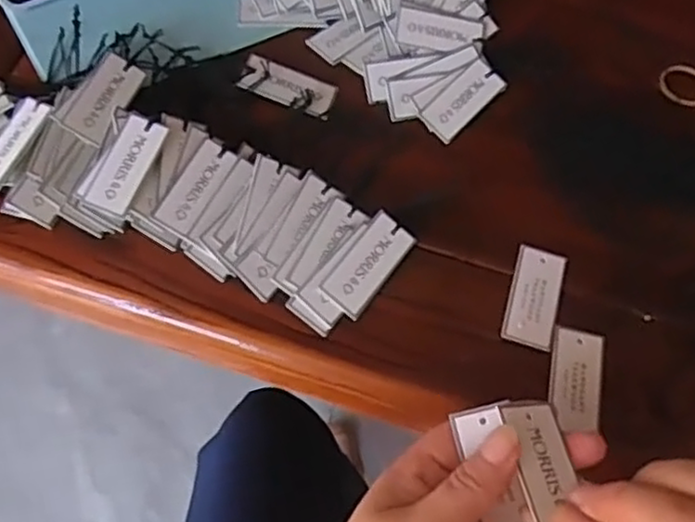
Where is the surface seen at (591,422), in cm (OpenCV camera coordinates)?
(12.2, 8.0, 36.0)

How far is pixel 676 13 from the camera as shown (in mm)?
511

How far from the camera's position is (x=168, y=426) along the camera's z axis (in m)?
1.10

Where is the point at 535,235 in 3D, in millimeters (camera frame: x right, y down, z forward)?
(108, -15, 412)

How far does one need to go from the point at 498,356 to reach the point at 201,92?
22.9 cm

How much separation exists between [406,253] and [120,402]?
0.82 metres

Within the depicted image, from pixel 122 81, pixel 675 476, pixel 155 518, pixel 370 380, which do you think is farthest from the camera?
pixel 155 518

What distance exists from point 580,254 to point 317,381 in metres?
0.16

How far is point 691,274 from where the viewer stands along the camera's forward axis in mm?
404

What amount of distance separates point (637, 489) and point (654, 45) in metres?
0.35

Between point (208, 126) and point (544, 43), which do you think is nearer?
point (208, 126)

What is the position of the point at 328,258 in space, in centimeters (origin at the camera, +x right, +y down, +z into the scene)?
(-1.0, -0.1, 38.2)

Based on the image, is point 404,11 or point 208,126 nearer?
point 208,126

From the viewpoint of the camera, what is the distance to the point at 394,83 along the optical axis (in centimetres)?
44.4

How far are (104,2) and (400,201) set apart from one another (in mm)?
227

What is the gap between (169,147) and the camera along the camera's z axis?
1.300 feet

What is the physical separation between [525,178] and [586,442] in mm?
183

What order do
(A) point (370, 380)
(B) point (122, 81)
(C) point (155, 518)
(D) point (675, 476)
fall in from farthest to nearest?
1. (C) point (155, 518)
2. (B) point (122, 81)
3. (A) point (370, 380)
4. (D) point (675, 476)

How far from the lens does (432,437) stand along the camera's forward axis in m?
0.31

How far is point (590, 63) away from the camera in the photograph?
18.70 inches

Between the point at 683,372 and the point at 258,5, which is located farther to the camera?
the point at 258,5

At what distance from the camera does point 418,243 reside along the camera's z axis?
1.300ft

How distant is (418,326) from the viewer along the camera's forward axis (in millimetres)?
383
